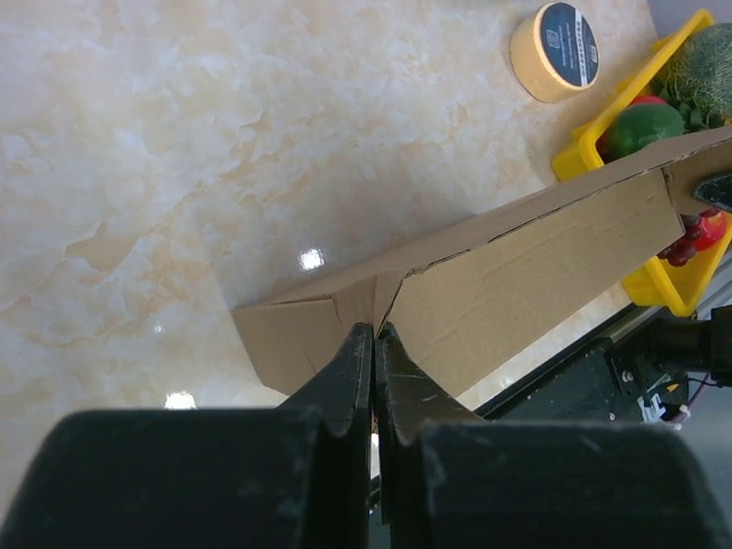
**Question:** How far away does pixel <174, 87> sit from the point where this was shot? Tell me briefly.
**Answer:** Around 327 millimeters.

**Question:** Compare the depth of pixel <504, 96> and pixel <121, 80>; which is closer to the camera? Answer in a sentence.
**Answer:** Pixel <121, 80> is closer.

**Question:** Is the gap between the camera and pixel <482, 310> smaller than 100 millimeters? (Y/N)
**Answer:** N

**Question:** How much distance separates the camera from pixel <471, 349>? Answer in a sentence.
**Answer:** It's about 191 millimeters away.

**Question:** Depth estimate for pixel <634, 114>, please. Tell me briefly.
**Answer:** Maybe 443 millimeters.

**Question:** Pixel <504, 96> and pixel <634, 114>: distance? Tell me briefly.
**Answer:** Approximately 130 millimeters.

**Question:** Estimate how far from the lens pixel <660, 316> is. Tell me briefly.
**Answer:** Looks like 558 millimeters.

